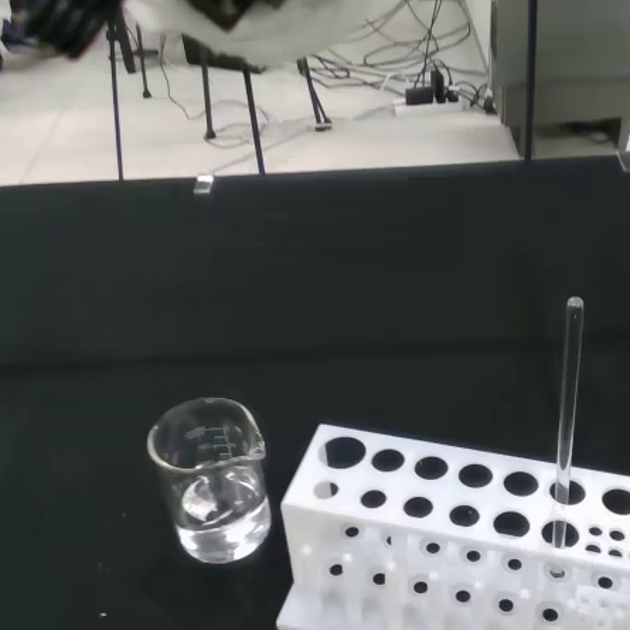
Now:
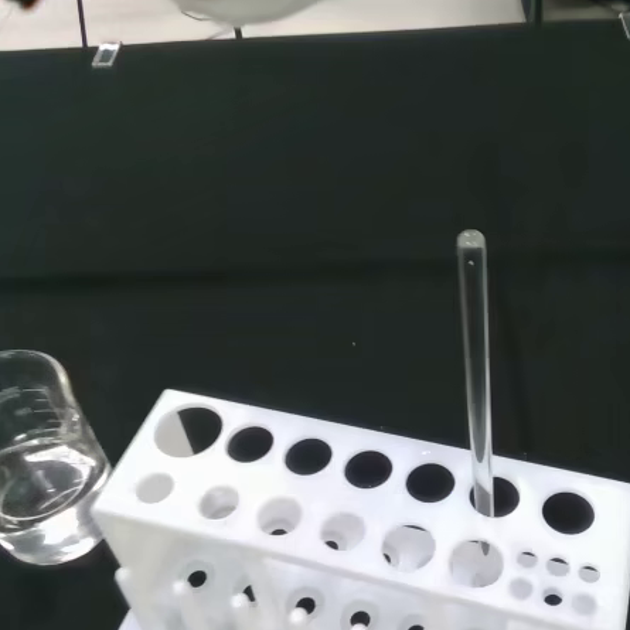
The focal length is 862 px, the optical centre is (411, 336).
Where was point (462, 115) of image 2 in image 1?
[497, 231]
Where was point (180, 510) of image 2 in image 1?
[346, 504]
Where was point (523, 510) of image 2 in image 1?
[588, 500]
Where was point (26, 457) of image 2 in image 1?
[227, 472]
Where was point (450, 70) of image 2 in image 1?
[485, 196]
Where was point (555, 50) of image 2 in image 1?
[567, 181]
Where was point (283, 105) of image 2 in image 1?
[354, 223]
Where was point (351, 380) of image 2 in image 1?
[434, 429]
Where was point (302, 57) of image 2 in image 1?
[364, 186]
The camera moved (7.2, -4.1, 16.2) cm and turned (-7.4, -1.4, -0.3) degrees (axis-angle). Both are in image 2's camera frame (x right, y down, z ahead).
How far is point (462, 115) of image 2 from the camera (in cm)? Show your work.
In image 1: (497, 231)
Lens distortion: small
With the camera's turn undone = (497, 231) rotated by (7.4, 1.4, 0.3) degrees = (522, 116)
Parallax in x = 522 - 462 = 60 px
Pixels from centre = 522 - 411 = 111 px
Depth = (focal length * move right - pixels from centre * move ahead) / parallax = (862 * 7.2 - 111 * 16.2) / 60 = (6206.4 - 1798.2) / 60 = 4408.2 / 60 = 73.5 cm
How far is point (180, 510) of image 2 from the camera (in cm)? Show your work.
In image 1: (346, 504)
Lens distortion: small
With the camera's turn undone = (346, 504) rotated by (7.4, 1.4, 0.3) degrees = (367, 390)
Parallax in x = 367 - 180 = 187 px
Pixels from centre = 367 - 411 = -44 px
Depth = (focal length * move right - pixels from centre * move ahead) / parallax = (862 * 7.2 - (-44) * 16.2) / 187 = (6206.4 - (-712.8)) / 187 = 6919.2 / 187 = 37.0 cm
